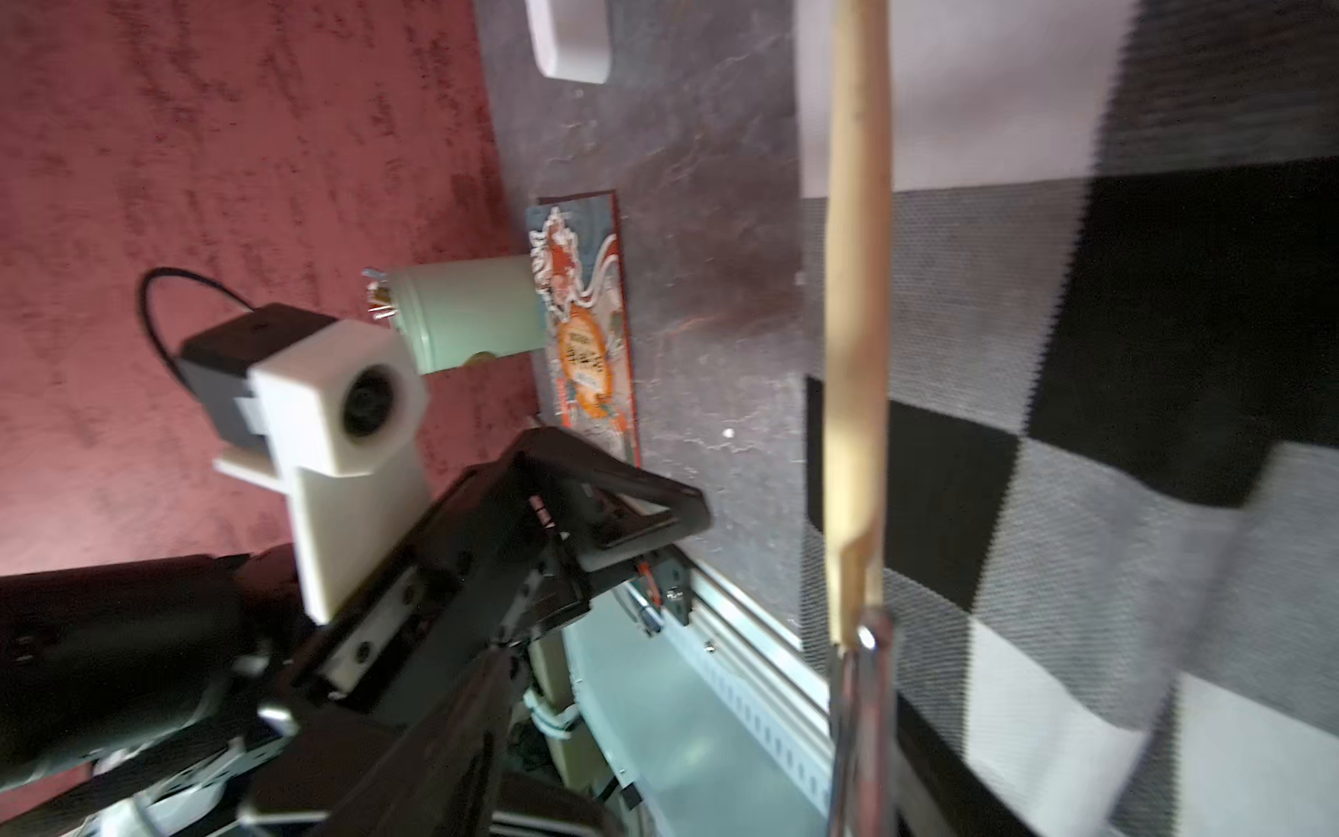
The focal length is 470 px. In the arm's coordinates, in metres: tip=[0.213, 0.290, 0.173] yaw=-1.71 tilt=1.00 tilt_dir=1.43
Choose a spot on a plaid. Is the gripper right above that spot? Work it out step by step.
Plaid: pixel (1113, 545)
Going straight down, the gripper lands at: (1023, 455)
Error right in the image ≈ 0.030 m
Error up in the image ≈ -0.014 m
Image right, in the arm's axes = (cos(yaw), sin(yaw)) = (cos(-1.71), sin(-1.71)) = (-0.139, -0.990)
Image up, in the arm's axes = (-sin(yaw), cos(yaw)) = (0.990, -0.139)
Move = error right × image right + error up × image up = 0.030 × (-0.139, -0.990) + (-0.014) × (0.990, -0.139) = (-0.018, -0.028) m
Goal = tip + move = (0.213, 0.290) + (-0.018, -0.028) = (0.195, 0.262) m
Length of the move = √((-0.018)² + (-0.028)²) = 0.033 m
Lined up (within 0.02 m)? 0.033 ≥ 0.02, so no
